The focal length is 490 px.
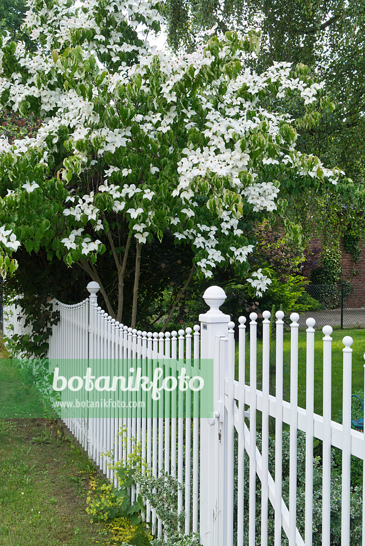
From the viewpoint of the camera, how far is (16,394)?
6902 mm

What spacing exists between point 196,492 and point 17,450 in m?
3.02

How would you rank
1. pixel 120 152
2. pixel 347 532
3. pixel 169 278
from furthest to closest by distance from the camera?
pixel 169 278, pixel 120 152, pixel 347 532

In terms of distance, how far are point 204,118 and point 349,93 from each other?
9.64ft

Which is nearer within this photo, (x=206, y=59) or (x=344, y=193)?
(x=206, y=59)

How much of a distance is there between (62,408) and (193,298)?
208cm

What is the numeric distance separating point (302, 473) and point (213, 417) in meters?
1.54

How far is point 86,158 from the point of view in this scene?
3797 mm

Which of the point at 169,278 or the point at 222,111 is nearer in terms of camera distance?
the point at 222,111

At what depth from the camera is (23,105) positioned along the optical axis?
4.48 metres

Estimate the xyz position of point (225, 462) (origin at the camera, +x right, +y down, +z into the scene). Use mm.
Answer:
(214, 929, 2395)

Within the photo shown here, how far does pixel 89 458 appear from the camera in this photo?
4.75 m

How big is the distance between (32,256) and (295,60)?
15.3 feet

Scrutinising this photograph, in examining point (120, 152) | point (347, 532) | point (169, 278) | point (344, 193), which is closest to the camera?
point (347, 532)

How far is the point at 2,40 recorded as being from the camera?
4527 millimetres

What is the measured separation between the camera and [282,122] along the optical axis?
464cm

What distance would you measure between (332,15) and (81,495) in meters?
6.72

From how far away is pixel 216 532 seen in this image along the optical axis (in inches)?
95.1

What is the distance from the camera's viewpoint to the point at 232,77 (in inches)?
159

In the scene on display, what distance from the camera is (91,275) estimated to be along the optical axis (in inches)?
210

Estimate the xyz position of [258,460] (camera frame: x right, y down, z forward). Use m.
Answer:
(0.33, 0.83, 2.14)

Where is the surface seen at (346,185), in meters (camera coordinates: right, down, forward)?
(1.55, -0.83, 4.61)
